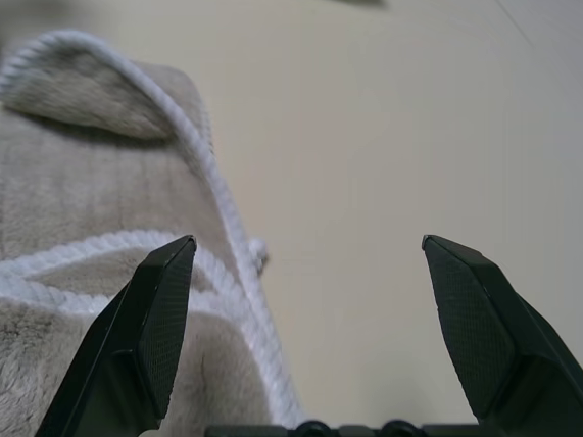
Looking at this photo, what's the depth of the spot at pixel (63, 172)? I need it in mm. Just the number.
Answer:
204
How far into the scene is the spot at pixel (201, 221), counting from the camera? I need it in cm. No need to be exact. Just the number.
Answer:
21
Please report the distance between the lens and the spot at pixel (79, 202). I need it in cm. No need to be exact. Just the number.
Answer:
19
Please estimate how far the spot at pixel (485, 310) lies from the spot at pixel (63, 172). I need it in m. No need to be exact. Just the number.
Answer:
0.20
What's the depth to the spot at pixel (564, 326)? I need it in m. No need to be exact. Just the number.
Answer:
0.23
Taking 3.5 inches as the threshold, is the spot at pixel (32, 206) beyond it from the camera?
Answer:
yes
